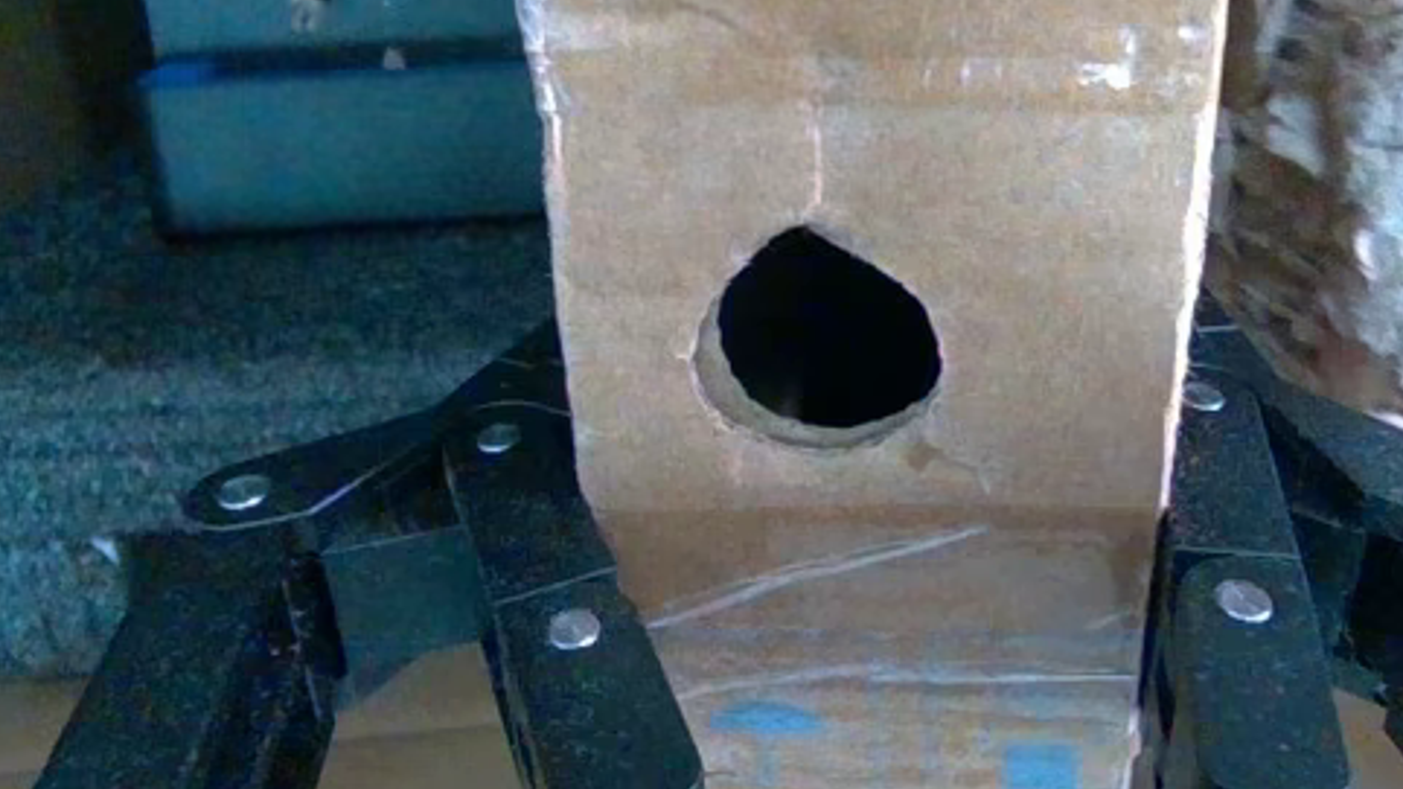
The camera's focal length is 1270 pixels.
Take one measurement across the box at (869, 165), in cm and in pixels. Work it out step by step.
True size ≈ 4.8 cm
Opposite edges: (548, 165), (1206, 165)
Size in pixels = 1206 - 548 = 658 px
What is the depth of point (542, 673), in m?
0.086
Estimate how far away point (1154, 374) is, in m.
0.099
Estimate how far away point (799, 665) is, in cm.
11.1
